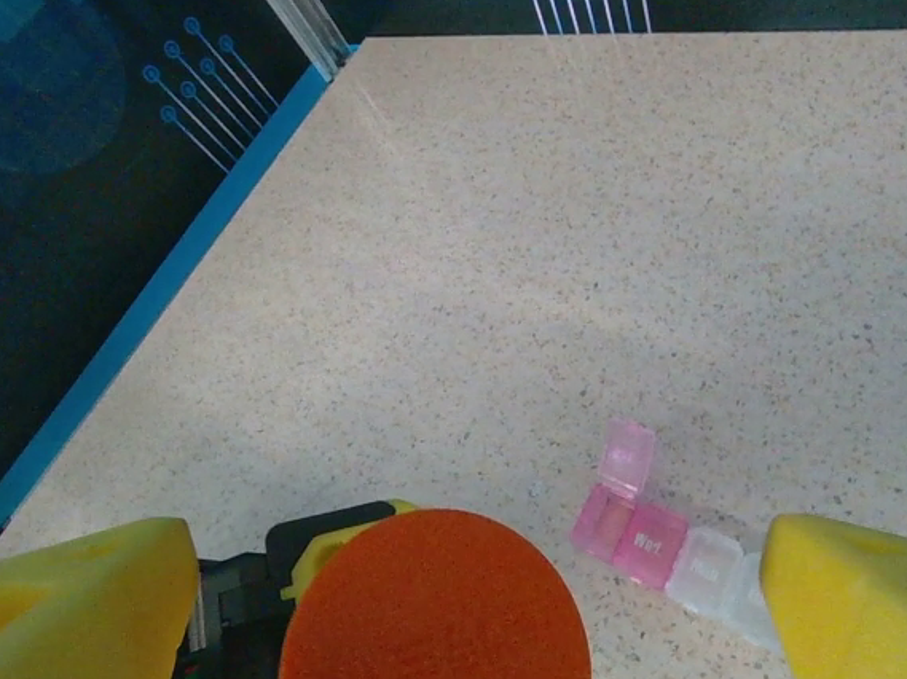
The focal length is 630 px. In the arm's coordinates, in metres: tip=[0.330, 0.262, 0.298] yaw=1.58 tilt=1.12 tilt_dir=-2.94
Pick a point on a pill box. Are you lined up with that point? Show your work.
Pill box: at (657, 541)
Going straight down, the gripper lands at: (514, 573)
Gap right in the picture ≈ -0.001 m
Gap up in the picture ≈ 0.068 m
Picture right, in the arm's axes = (cos(yaw), sin(yaw)) = (cos(1.58), sin(1.58)) = (-0.009, 1.000)
Picture up, in the arm's axes = (-sin(yaw), cos(yaw)) = (-1.000, -0.009)
Move = gap right · picture right + gap up · picture up = -0.001 · (-0.009, 1.000) + 0.068 · (-1.000, -0.009) = (-0.068, -0.002) m
Target = tip + move = (0.330, 0.262) + (-0.068, -0.002) = (0.262, 0.260) m
Length of the move = √((-0.068)² + (-0.002)²) = 0.068 m
Lined up (within 0.02 m)? 0.068 ≥ 0.02, so no
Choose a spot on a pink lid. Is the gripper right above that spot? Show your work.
Pink lid: at (625, 456)
Going straight down, the gripper lands at: (514, 573)
Gap right in the picture ≈ -0.009 m, after correcting for the viewing angle (in raw pixels, the point is right of the landing spot)
Gap up in the picture ≈ 0.111 m
Picture right, in the arm's axes = (cos(yaw), sin(yaw)) = (cos(1.58), sin(1.58)) = (-0.009, 1.000)
Picture up, in the arm's axes = (-sin(yaw), cos(yaw)) = (-1.000, -0.009)
Move = gap right · picture right + gap up · picture up = -0.009 · (-0.009, 1.000) + 0.111 · (-1.000, -0.009) = (-0.111, -0.010) m
Target = tip + move = (0.330, 0.262) + (-0.111, -0.010) = (0.219, 0.252) m
Length of the move = √((-0.111)² + (-0.010)²) = 0.111 m
Lined up (within 0.02 m)? 0.111 ≥ 0.02, so no
